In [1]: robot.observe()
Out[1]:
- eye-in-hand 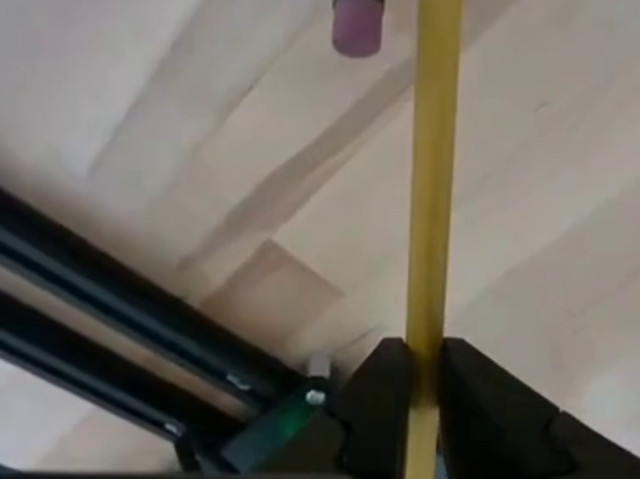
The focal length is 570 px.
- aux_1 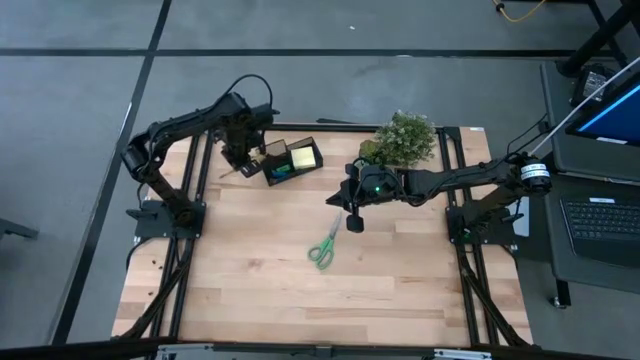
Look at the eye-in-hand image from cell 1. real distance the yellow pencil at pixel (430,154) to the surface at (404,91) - 5 inches
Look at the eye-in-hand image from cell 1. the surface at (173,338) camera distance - 11 inches
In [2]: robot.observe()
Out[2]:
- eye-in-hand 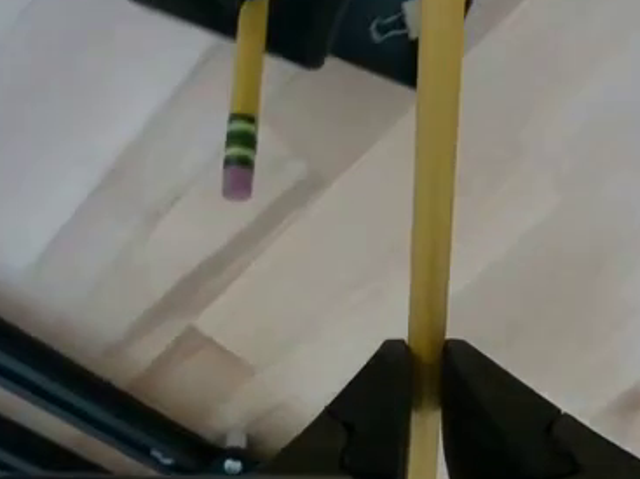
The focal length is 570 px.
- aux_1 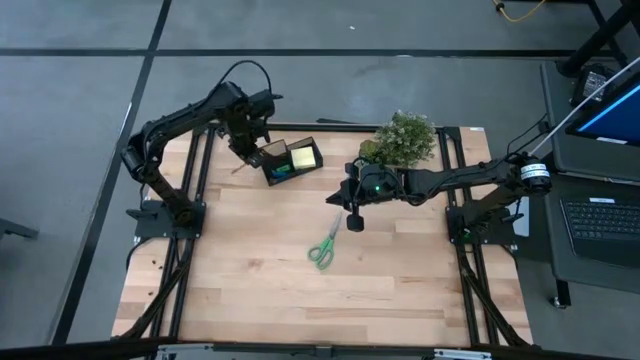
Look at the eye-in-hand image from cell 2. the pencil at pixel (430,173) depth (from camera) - 4 inches
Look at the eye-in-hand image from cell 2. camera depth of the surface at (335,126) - 10 inches
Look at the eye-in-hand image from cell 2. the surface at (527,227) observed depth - 11 inches
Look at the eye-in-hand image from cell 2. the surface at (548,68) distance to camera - 10 inches
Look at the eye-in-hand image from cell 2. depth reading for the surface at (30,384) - 11 inches
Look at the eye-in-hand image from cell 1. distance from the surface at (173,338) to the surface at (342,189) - 4 inches
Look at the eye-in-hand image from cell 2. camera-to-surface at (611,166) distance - 11 inches
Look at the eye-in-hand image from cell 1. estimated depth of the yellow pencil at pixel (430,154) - 4 inches
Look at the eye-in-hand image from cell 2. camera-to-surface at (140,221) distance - 11 inches
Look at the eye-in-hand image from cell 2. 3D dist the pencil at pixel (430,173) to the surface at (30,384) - 11 inches
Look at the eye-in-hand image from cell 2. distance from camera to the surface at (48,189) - 11 inches
